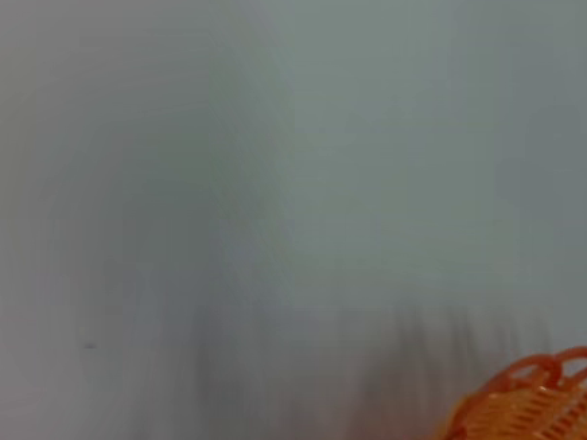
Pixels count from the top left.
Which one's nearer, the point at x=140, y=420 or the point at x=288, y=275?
The point at x=140, y=420
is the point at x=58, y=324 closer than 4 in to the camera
No
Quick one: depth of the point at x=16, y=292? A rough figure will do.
About 9 in
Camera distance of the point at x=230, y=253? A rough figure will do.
About 11 in
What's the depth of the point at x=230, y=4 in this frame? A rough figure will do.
About 12 in
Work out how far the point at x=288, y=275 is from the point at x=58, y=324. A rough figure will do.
About 3 in
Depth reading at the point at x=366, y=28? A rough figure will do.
About 14 in
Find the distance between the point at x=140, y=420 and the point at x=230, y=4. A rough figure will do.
About 6 in
